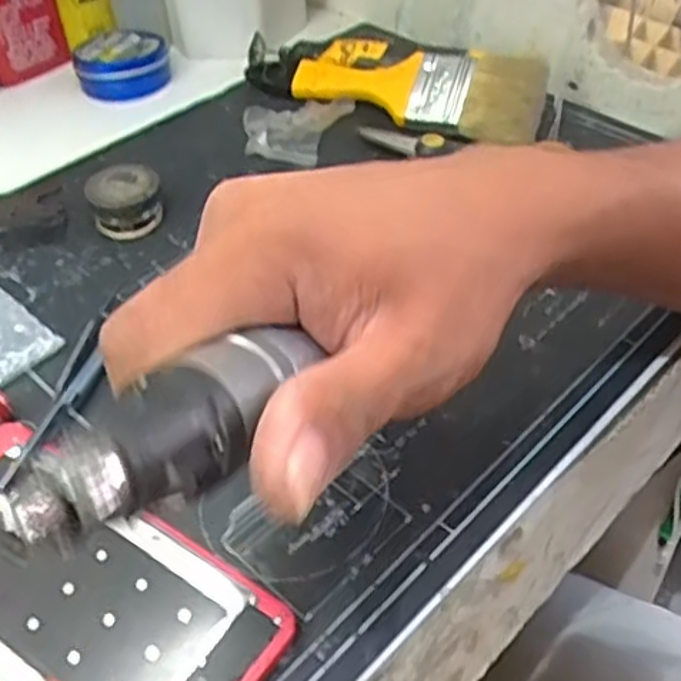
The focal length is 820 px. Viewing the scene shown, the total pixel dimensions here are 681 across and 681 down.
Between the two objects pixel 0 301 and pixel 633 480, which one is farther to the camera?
pixel 633 480

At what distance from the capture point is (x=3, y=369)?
14.15 inches

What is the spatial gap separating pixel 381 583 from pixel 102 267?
221 mm

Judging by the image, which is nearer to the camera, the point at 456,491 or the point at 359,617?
the point at 359,617

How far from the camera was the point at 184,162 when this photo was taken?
48.3 centimetres

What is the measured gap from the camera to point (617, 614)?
0.595 metres

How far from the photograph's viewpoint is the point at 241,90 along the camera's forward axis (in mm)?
533

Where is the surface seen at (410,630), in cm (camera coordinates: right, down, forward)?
(2.4, 9.8, 28.1)

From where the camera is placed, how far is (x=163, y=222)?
0.445 meters

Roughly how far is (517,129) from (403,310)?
289mm

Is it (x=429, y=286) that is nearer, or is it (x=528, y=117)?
(x=429, y=286)

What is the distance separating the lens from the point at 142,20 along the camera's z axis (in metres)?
0.567

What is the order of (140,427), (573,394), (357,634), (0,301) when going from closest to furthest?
(140,427) < (357,634) < (573,394) < (0,301)

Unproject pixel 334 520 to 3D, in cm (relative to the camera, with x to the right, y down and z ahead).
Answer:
(-0.2, 6.7, 30.9)

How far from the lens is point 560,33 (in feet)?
1.592

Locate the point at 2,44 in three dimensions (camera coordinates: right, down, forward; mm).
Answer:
(-220, -192, 532)

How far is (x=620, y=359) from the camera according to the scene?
360mm

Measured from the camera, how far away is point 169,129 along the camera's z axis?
20.12 inches

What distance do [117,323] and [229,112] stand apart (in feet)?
1.134

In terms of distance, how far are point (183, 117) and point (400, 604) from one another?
0.351 meters

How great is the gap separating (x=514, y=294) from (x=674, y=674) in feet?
1.333

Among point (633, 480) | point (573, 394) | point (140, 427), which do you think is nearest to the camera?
point (140, 427)

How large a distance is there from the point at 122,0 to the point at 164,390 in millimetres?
469
